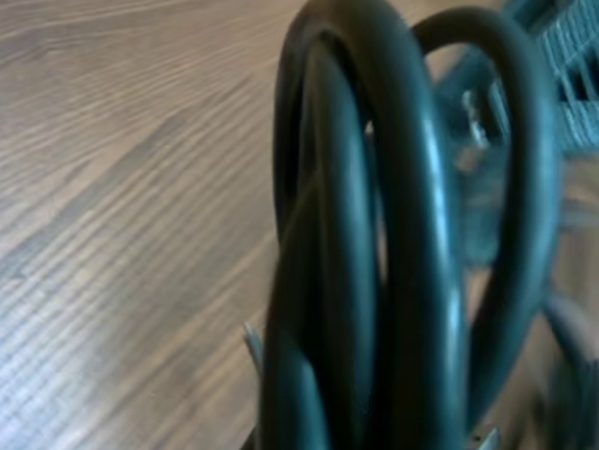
* **distance camera to the spot at (137, 163):** 0.38 m
* **lens-to-spot at (216, 423) distance:** 0.32 m
* **range the spot at (98, 414) to the spot at (216, 423):** 0.07 m
* **farther from viewpoint the spot at (243, 57) vs the spot at (557, 333):** the spot at (557, 333)
* **3D distance between the spot at (596, 322) and the spot at (137, 163):** 0.62 m
* **depth of the spot at (368, 30):** 0.07 m
* **3D distance between the spot at (368, 30) and the spot at (557, 333):** 0.62 m
* **the spot at (98, 414) or the spot at (596, 322) farther away:** the spot at (596, 322)
